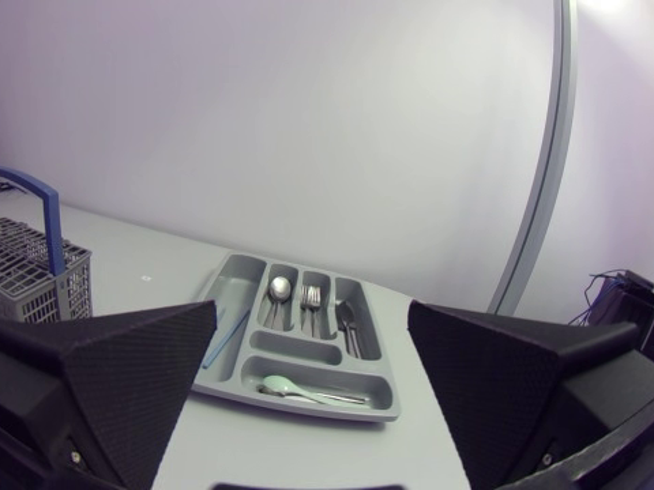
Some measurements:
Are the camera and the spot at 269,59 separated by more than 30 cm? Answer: yep
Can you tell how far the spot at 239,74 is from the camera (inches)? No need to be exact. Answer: around 26 in
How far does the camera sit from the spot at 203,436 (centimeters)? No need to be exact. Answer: around 26 cm
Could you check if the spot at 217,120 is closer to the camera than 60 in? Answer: yep
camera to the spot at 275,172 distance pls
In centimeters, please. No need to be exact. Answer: around 75 cm
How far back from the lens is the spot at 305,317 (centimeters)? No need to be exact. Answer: around 55 cm
